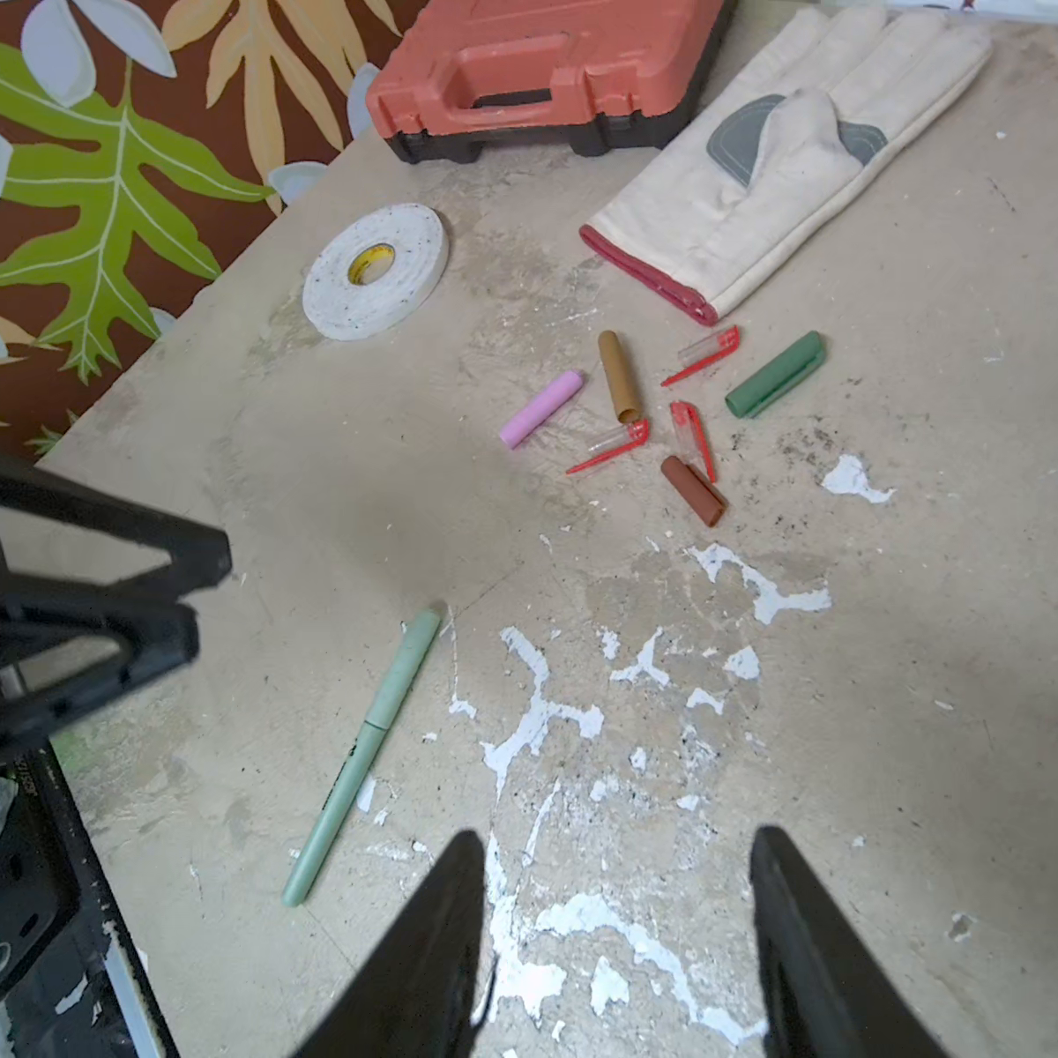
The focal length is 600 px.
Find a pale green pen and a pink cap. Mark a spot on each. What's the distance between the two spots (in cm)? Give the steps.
Pale green pen: pixel (421, 629), depth ≈ 30.6 cm
Pink cap: pixel (569, 383), depth ≈ 34.7 cm
Offset in the image plane ≈ 14.7 cm
Depth offset = 34.7 - 30.6 = 4.1 cm
Straight-line distance = √(offset in the image plane² + depth offset²) = √(14.7² + 4.1²) = 15.3 cm
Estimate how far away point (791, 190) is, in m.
0.352
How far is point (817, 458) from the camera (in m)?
0.292
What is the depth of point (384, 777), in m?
0.290
